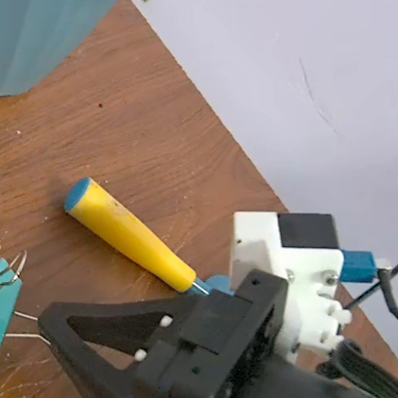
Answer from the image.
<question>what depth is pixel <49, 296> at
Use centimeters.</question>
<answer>31.5 cm.</answer>
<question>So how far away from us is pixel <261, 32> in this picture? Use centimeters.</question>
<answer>59.7 cm.</answer>
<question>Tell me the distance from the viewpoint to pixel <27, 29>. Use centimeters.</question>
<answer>31.8 cm.</answer>
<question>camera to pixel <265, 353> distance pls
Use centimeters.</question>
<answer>23.4 cm.</answer>
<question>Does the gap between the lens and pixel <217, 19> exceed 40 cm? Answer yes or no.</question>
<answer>Yes.</answer>
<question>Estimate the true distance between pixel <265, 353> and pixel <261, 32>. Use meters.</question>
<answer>0.416 m.</answer>
